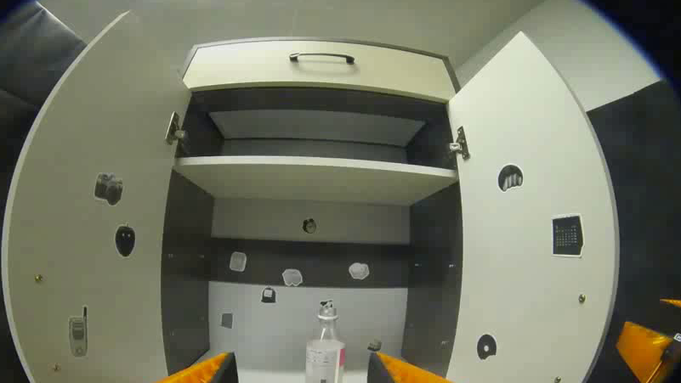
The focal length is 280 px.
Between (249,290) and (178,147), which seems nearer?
(178,147)

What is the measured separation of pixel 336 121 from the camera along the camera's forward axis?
1.942 feet

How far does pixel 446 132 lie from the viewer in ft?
1.559

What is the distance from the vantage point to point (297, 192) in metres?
0.556

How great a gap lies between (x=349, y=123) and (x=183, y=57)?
1.249 feet

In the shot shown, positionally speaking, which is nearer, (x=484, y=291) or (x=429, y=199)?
(x=484, y=291)

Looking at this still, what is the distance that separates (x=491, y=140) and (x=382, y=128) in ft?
1.033

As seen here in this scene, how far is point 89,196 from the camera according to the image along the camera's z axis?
0.179 m

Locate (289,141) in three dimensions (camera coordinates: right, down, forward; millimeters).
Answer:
(-125, -148, 675)

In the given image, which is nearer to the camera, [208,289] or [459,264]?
[459,264]

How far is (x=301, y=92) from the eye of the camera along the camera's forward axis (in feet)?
1.522

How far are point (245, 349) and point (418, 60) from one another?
2.692 ft

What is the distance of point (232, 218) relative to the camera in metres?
0.590

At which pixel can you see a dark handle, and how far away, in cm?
(349,60), 46.6 cm

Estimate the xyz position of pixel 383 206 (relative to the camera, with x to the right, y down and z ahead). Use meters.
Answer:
(0.102, 0.039, 0.644)

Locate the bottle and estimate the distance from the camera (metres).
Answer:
[325, 358], 0.301 metres

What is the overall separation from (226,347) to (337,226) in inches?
16.70

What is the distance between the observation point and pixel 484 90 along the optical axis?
0.350 m

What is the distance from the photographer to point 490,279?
0.290m
